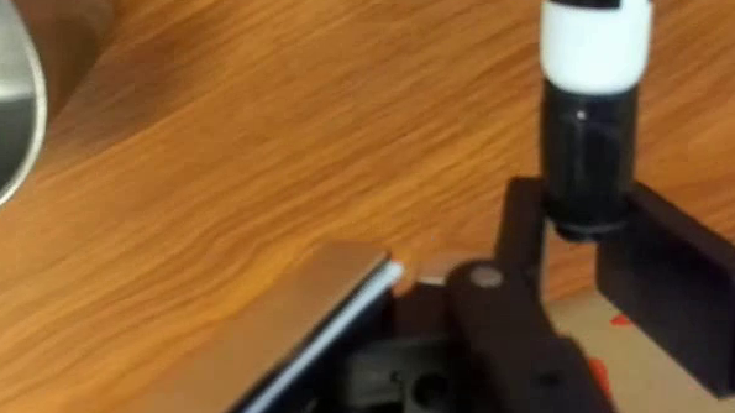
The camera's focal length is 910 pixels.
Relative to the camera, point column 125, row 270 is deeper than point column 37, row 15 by 0.122 metres.
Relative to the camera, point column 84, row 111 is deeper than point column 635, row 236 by 0.144 metres.
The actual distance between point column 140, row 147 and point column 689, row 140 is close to 0.178 metres.
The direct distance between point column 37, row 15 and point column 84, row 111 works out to 0.089 metres.
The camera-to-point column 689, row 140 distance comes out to 0.280 metres.
